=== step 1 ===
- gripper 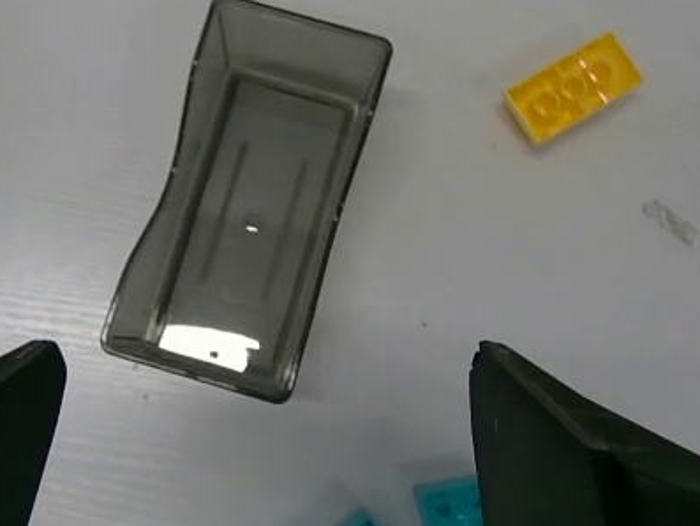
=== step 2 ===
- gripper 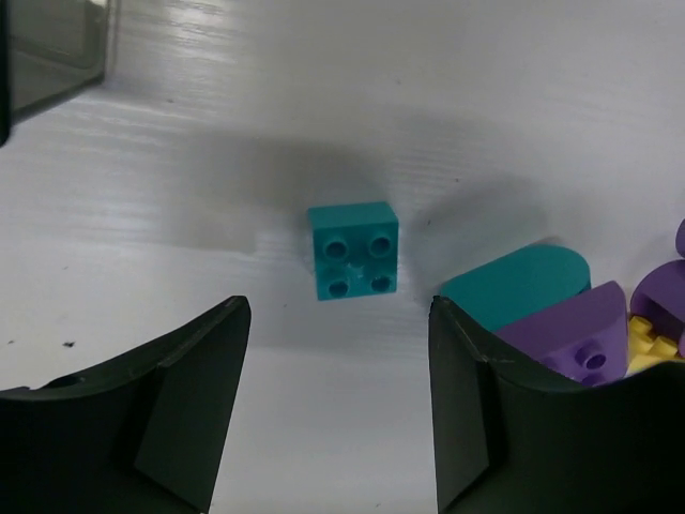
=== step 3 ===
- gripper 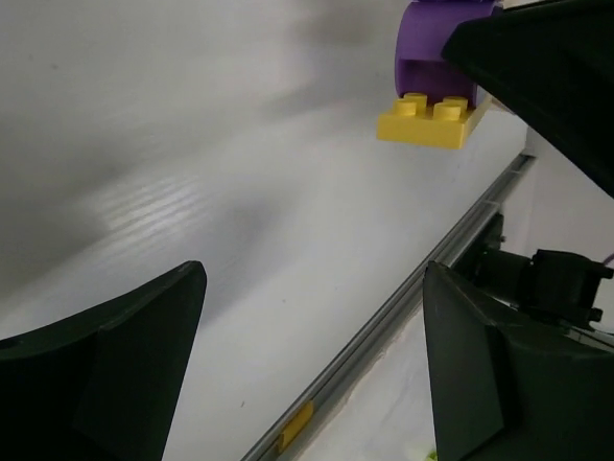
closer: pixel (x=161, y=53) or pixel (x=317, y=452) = pixel (x=161, y=53)
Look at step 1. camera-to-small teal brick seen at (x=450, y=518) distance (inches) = 12.6
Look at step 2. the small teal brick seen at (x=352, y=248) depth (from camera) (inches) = 6.1
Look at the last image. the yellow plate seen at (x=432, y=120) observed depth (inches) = 5.7
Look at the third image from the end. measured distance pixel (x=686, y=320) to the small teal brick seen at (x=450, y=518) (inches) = 6.2
